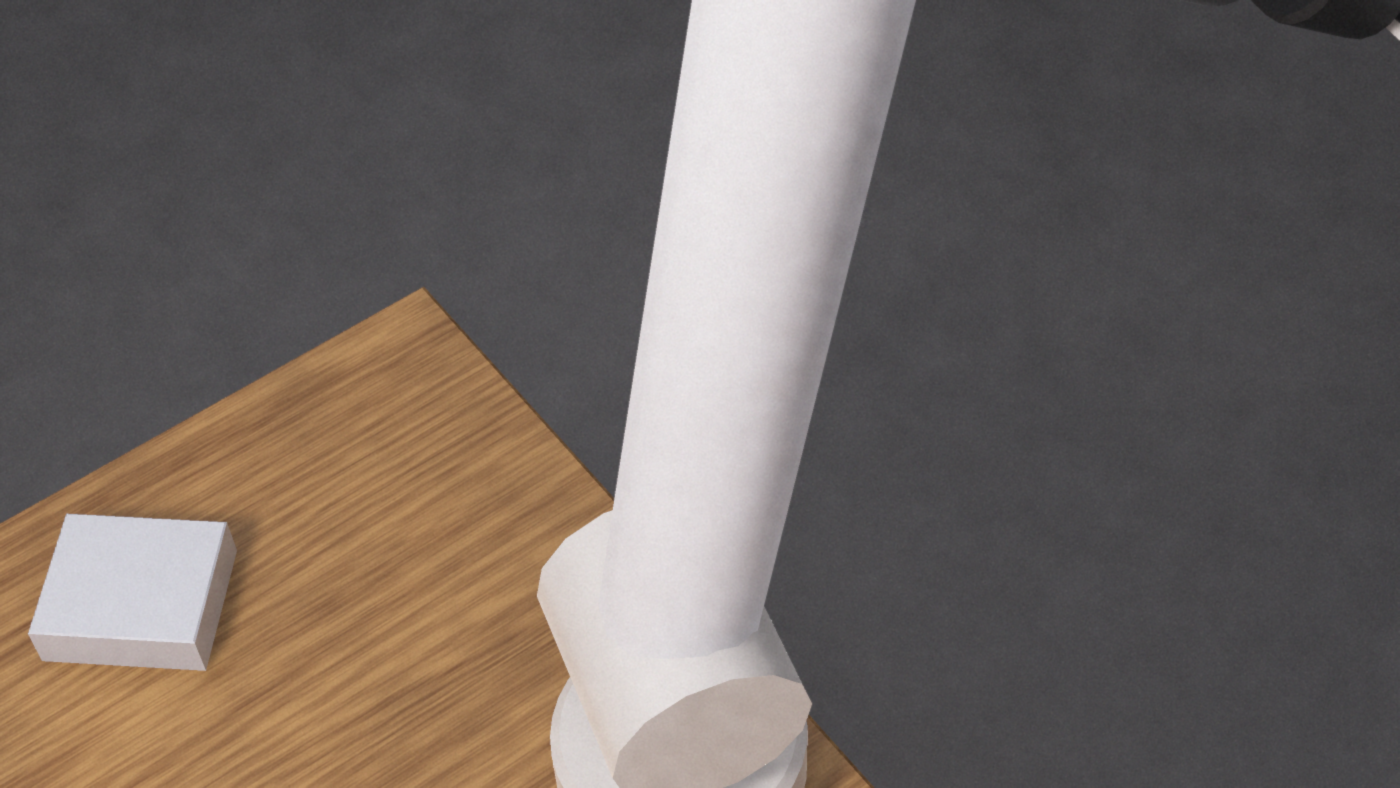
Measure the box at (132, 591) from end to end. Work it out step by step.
Actual size: about 7.6 cm
Endpoints: (43, 586), (224, 597)
Apparent size = sqrt((224 - 43)^2 + (597 - 586)^2) = 181 px
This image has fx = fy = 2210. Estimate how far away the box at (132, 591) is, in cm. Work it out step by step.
Depth = focal length * actual size / apparent size = 2210 * 7.6 / 181 = 92.8 cm
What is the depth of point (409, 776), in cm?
90.2
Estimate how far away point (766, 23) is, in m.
0.570
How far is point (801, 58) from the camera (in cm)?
57.5
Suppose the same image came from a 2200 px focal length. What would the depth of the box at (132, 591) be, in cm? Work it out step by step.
Depth = focal length * actual size / apparent size = 2200 * 7.6 / 181 = 92.4 cm
